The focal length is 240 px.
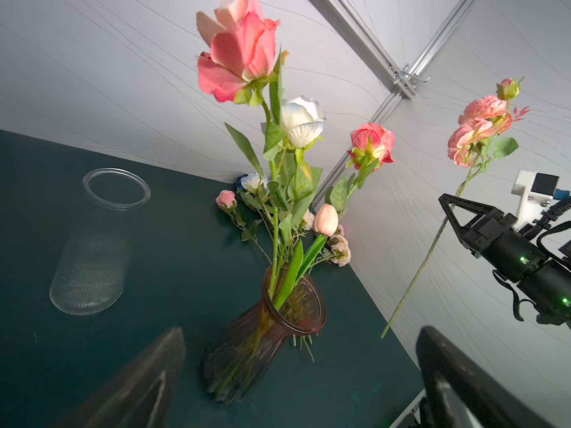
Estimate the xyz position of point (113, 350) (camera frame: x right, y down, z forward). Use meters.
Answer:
(-0.240, 0.178, 0.357)

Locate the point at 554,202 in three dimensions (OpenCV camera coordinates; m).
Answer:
(0.382, -0.015, 0.319)

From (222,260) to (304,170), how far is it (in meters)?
0.366

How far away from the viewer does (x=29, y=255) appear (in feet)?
1.240

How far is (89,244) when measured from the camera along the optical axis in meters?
0.306

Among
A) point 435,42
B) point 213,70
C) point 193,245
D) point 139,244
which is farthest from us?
point 435,42

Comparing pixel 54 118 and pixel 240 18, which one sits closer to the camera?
pixel 240 18

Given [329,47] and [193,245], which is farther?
[329,47]

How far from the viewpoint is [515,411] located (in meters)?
0.060

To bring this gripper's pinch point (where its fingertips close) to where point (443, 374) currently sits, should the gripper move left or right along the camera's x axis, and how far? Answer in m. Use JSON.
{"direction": "right", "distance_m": 0.048}

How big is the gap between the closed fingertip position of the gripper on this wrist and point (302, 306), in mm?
257

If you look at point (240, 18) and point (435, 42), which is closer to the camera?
point (240, 18)

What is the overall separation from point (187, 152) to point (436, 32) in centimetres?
91.8

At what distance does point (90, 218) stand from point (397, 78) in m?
0.876

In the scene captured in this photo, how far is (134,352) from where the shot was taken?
0.368m

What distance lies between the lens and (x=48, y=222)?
0.423m

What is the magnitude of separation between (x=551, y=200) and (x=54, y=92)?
2.775 feet

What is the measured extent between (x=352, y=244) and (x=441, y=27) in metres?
0.790

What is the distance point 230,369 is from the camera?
35.0 centimetres

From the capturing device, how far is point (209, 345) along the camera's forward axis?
0.429 m

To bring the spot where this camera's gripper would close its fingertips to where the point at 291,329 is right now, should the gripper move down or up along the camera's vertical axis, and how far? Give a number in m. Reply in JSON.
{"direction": "down", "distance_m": 0.075}

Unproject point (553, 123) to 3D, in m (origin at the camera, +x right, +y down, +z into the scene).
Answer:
(0.690, -0.218, 0.571)

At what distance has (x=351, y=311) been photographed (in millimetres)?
707

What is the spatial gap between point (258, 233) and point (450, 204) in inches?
19.23

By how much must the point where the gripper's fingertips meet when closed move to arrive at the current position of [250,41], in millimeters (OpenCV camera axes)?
(-32, -179, 97)

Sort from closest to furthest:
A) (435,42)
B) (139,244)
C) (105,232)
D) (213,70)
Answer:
(213,70) → (105,232) → (139,244) → (435,42)

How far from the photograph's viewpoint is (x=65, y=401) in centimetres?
30.1
